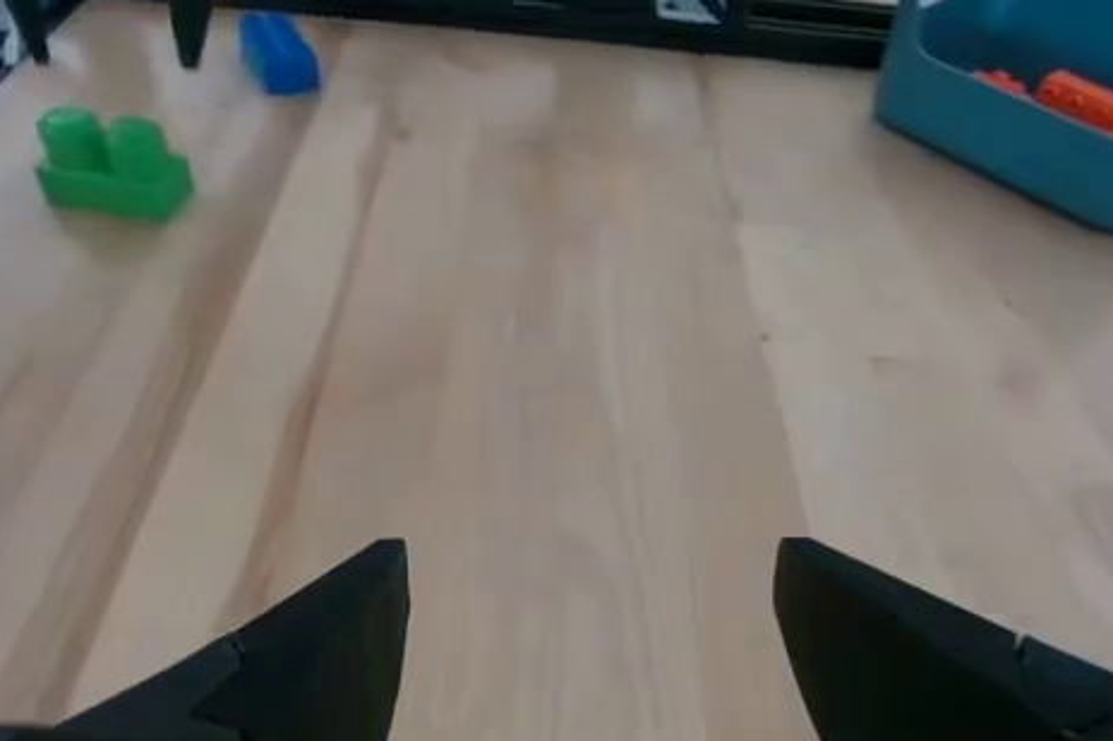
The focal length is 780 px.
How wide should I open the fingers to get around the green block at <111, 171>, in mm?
My estimate is 43 mm.
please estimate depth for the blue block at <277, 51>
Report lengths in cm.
The blue block at <277, 51> sits about 44.6 cm away.
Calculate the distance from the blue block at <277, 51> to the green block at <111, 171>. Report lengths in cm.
Estimated: 14.2 cm.
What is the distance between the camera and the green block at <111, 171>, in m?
0.359 m or so.
